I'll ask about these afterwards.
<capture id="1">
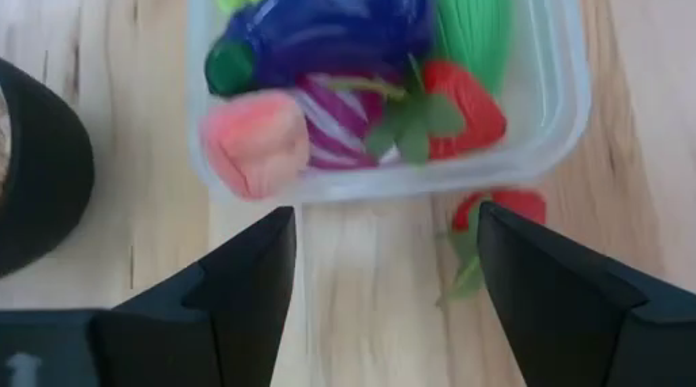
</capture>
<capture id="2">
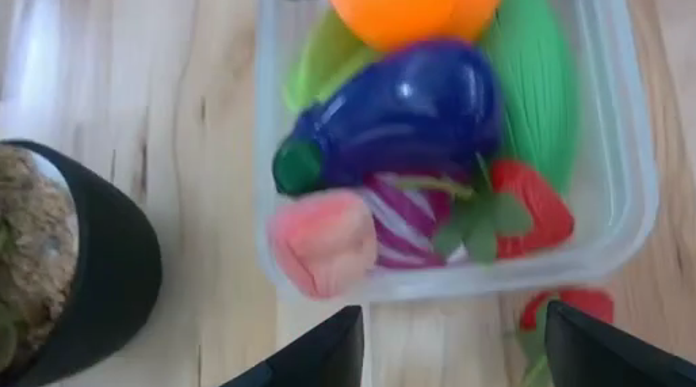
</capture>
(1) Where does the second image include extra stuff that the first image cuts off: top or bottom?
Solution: top
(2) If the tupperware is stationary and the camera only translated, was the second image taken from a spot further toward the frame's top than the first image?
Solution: yes
